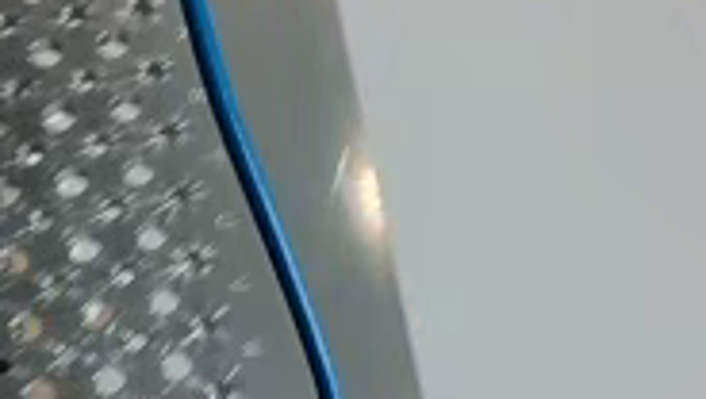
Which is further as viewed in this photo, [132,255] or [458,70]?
[458,70]

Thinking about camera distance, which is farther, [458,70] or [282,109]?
[458,70]

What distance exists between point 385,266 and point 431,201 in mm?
32

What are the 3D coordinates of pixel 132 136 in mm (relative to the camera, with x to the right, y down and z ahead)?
(-67, -19, 355)

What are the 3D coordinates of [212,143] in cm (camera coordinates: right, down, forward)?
(-4.3, -1.7, 36.0)

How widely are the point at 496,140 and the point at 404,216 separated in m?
0.043

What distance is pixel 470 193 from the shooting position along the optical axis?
0.384m

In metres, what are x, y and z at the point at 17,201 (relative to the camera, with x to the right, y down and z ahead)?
(-0.099, 0.001, 0.343)

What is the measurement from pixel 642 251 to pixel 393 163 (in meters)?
0.091

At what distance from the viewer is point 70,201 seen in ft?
1.136

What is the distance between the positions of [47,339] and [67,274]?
0.79 inches

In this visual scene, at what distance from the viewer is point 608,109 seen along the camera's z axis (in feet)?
1.319

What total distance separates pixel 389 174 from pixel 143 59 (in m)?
0.085

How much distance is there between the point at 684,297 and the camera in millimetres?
393

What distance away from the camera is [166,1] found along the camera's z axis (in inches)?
14.51

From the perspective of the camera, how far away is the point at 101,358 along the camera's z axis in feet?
1.103

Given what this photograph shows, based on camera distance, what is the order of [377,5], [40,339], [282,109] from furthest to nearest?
[377,5]
[282,109]
[40,339]

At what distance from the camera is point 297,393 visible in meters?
0.345

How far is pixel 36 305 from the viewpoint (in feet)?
1.105

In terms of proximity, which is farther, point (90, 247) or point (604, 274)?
point (604, 274)

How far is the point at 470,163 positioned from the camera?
38.7 centimetres

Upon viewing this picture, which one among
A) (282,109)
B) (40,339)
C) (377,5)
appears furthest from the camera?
(377,5)

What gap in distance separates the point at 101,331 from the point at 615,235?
0.174 metres
